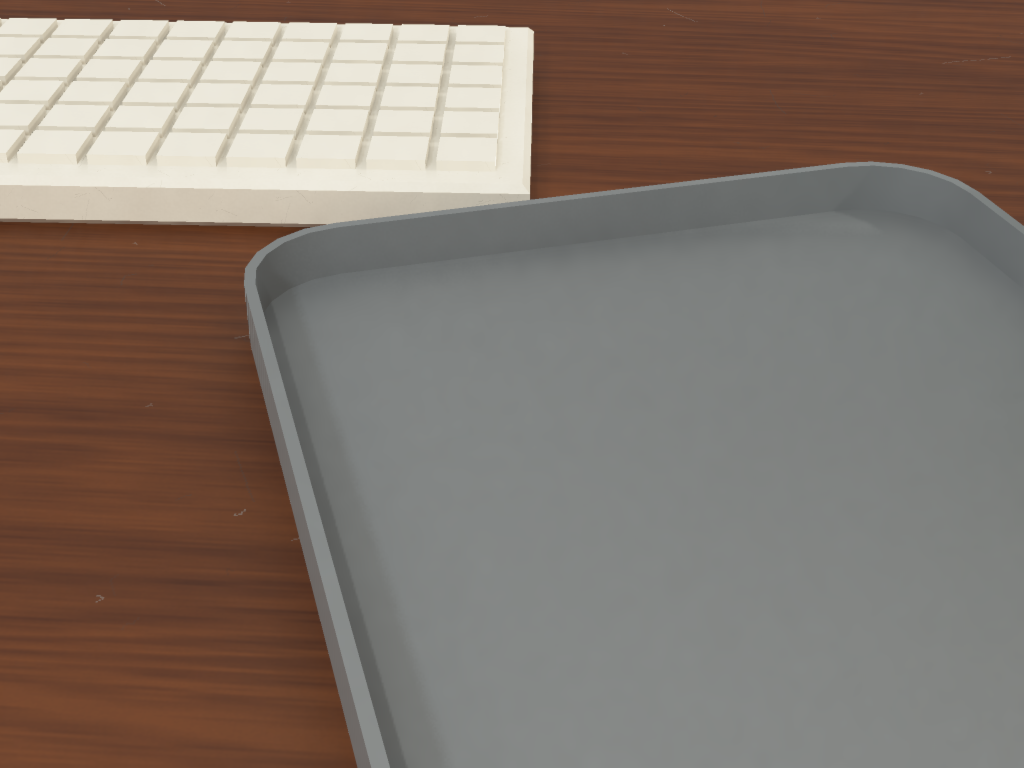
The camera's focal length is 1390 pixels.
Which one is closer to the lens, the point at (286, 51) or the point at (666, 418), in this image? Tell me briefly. The point at (666, 418) sits closer.
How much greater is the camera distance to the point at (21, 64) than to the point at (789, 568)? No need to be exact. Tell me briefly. Estimated 18 centimetres.
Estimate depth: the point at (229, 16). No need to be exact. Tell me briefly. 53 centimetres from the camera.
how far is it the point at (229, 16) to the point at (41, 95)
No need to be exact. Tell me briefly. Approximately 13 centimetres.
